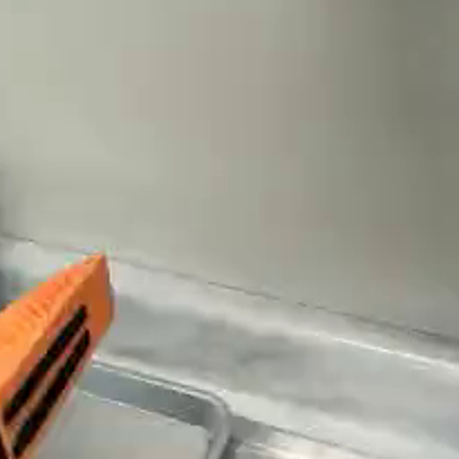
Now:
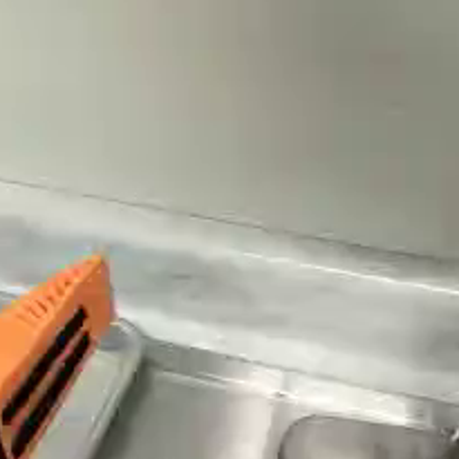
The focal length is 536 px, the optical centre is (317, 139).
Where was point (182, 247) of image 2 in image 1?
[273, 329]
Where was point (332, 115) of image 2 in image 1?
[417, 217]
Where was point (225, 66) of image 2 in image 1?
[329, 173]
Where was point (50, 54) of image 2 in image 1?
[183, 158]
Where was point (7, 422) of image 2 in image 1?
on the gripper
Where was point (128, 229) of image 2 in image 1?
[226, 310]
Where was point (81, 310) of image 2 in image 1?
on the gripper
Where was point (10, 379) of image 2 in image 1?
on the gripper
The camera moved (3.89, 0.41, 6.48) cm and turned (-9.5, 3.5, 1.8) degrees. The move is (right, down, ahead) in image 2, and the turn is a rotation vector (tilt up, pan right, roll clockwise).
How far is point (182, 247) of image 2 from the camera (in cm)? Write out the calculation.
Match in image 1: (273, 329)
Lens distortion: small
With the camera's turn undone = (273, 329) rotated by (9.5, -3.5, -1.8) degrees = (247, 236)
Shift in x = 247 - 182 = 65 px
Pixels from centre = 247 - 317 = -70 px
Depth = (focal length * move right - pixels from centre * move ahead) / shift = (536 * 3.89 - (-70) * 6.48) / 65 = (2085.04 - (-453.6)) / 65 = 2538.64 / 65 = 39.1 cm
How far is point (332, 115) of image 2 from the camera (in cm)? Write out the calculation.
Match in image 1: (417, 217)
Lens distortion: small
With the camera's turn undone = (417, 217) rotated by (9.5, -3.5, -1.8) degrees = (384, 125)
Shift in x = 384 - 332 = 52 px
Pixels from centre = 384 - 317 = 67 px
Depth = (focal length * move right - pixels from centre * move ahead) / shift = (536 * 3.89 - 67 * 6.48) / 52 = (2085.04 - 434.16) / 52 = 1650.88 / 52 = 31.7 cm
